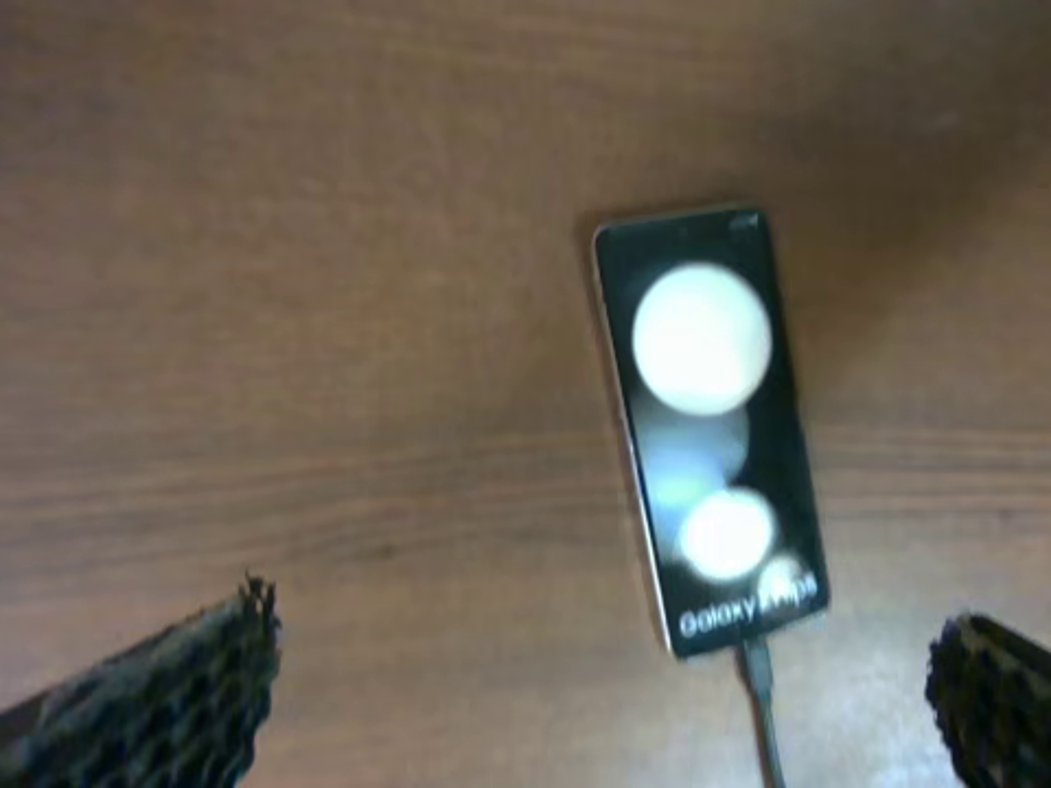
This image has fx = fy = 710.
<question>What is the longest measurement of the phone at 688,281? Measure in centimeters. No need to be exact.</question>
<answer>16 cm.</answer>
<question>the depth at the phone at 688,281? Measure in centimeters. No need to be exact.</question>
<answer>26 cm.</answer>
